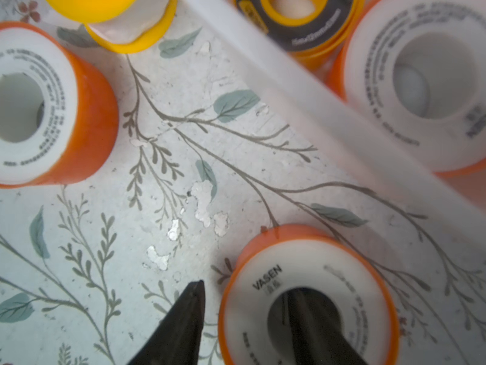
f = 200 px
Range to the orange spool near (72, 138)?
approx. 0.093 m
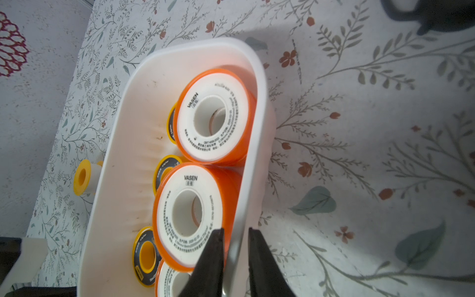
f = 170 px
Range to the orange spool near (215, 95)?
approx. 0.132 m
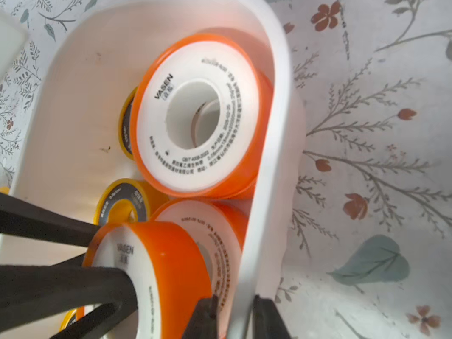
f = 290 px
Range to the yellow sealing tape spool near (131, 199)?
approx. 0.183 m
